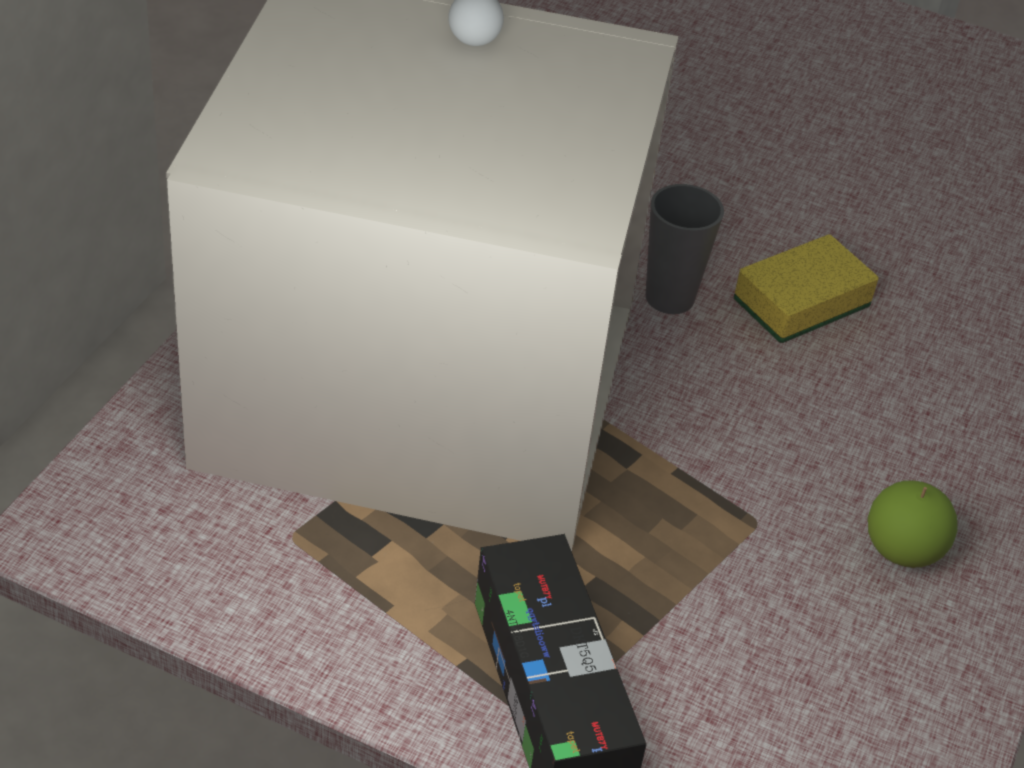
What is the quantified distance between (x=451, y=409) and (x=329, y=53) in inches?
11.43

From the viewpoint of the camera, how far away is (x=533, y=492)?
137.7 centimetres

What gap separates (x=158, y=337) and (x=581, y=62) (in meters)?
1.608

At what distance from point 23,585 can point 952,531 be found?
720mm

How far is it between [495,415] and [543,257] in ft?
0.530

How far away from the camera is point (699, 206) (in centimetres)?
160.0

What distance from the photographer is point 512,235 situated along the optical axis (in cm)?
122.6

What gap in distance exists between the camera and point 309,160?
1.268 meters

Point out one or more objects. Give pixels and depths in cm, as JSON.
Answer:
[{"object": "cup", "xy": [680, 245], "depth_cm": 156.3}, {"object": "sponge", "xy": [805, 288], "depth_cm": 161.4}]

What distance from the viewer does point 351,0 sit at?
1.420 meters

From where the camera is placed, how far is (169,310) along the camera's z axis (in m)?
2.904

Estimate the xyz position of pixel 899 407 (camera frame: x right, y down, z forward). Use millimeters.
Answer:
(341, 21, 1566)

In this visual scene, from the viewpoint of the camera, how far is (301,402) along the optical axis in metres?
1.362

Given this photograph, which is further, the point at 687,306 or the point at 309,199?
the point at 687,306

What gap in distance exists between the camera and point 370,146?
1.285 meters

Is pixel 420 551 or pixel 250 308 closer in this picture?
pixel 250 308

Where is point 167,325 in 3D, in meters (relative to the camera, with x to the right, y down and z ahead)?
(-0.557, -0.095, 2.878)

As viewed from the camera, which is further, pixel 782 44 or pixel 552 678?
pixel 782 44
